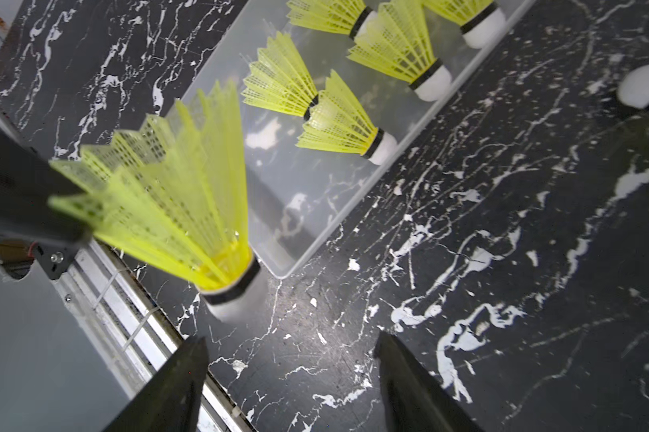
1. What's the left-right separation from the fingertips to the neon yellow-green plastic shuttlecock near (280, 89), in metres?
left by 0.012
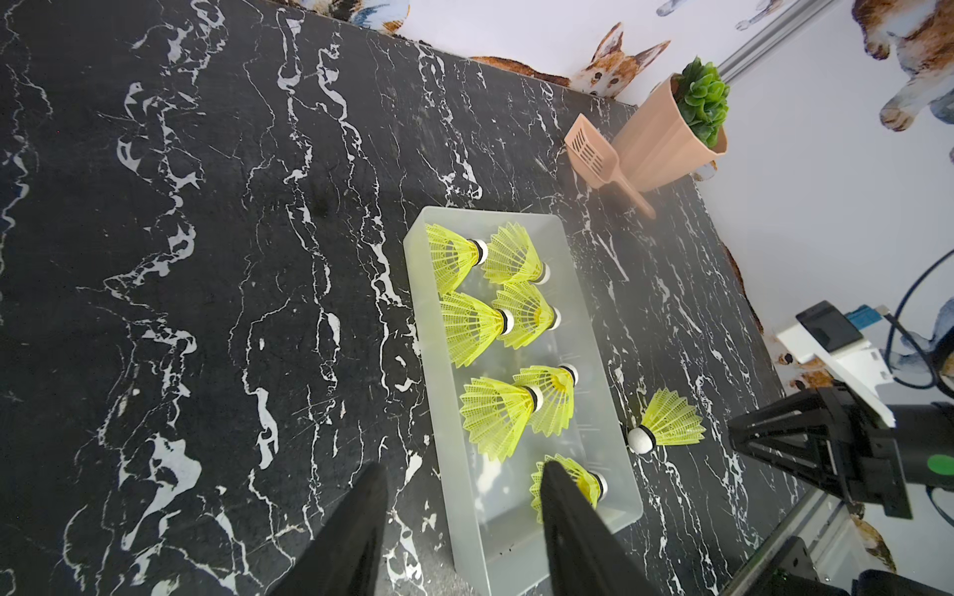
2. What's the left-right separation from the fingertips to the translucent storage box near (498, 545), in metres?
right by 0.028
